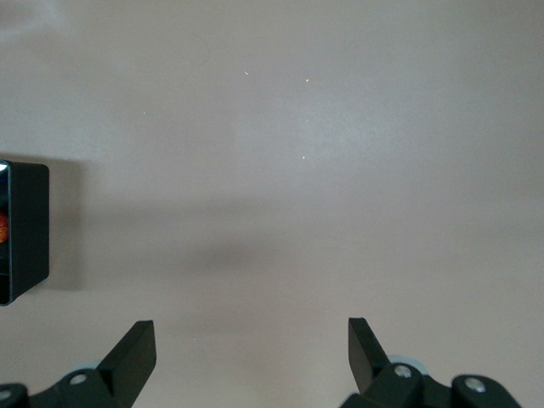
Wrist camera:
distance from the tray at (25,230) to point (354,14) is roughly 67.2 centimetres
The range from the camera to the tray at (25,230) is 55.1 centimetres.
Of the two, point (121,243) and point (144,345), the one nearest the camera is point (144,345).
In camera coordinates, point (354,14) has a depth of 56.5 centimetres.
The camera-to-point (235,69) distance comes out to 58.2 centimetres.
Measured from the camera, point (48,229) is 62.0 centimetres away.
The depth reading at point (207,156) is 60.2 centimetres.
